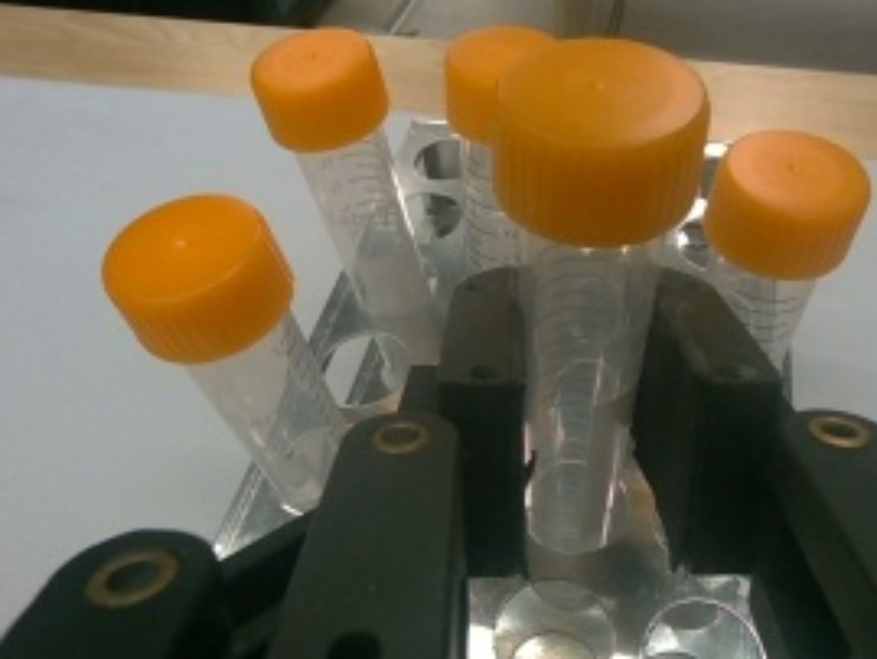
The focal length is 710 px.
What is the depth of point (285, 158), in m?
0.309
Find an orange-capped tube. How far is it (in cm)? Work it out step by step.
Pixel: (790, 194)
Opposite edges: (709, 208), (832, 269)
Size in the image = √((832 - 709)² + (269 - 208)²) = 137 px
Real size ≈ 1.9 cm
Distance from the camera = focal length × real size / size in the image = 710 × 1.9 / 137 = 9.8 cm
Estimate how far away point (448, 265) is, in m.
0.163
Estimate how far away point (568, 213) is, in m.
0.067
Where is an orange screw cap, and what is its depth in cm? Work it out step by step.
Pixel: (314, 76)
Opposite edges: (262, 108), (379, 69)
Size in the image = √((379 - 262)² + (108 - 69)²) = 123 px
Real size ≈ 2.0 cm
Distance from the camera = focal length × real size / size in the image = 710 × 2.0 / 123 = 11.5 cm
